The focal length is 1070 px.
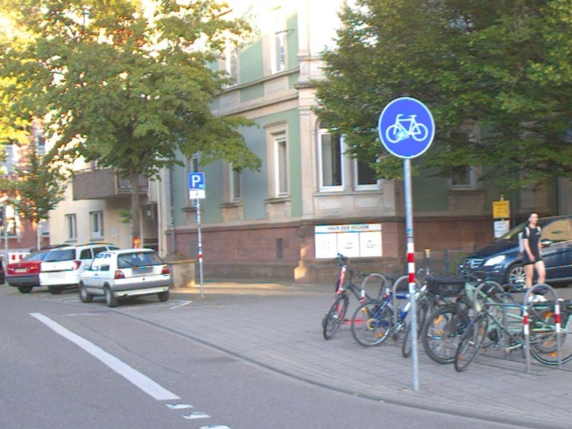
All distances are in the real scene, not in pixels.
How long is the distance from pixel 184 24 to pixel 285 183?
19.9ft

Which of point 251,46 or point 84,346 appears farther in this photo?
point 251,46

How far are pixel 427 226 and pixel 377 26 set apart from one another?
390 inches

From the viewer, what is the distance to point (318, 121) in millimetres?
32268

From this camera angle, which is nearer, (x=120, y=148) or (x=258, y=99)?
(x=120, y=148)

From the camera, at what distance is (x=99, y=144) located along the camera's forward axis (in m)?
31.7

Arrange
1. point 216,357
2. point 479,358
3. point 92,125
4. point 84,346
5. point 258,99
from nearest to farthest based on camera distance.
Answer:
point 479,358
point 216,357
point 84,346
point 92,125
point 258,99

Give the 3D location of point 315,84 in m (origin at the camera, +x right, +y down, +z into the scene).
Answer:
(0.91, -3.74, 32.21)

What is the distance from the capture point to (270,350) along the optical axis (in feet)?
52.2

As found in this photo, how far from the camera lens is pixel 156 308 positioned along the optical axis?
27.7 m

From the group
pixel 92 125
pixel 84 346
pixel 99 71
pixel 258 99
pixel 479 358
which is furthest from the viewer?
pixel 258 99

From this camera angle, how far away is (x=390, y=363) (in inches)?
532

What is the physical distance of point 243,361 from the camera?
15.0 meters

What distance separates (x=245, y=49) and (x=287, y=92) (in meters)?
3.37

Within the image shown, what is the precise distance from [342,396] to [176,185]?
32.0 metres

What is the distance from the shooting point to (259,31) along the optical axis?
36630 mm

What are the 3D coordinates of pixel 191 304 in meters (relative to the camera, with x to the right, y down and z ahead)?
(-2.44, 2.23, 27.81)

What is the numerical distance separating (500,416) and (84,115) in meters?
28.1

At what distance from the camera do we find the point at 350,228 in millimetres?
31703

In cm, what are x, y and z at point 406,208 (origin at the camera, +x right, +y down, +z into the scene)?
(372, -18, 3286)

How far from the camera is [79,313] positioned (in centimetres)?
2720

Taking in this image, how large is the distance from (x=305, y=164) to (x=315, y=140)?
2.42 ft

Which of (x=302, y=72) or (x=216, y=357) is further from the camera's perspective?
(x=302, y=72)
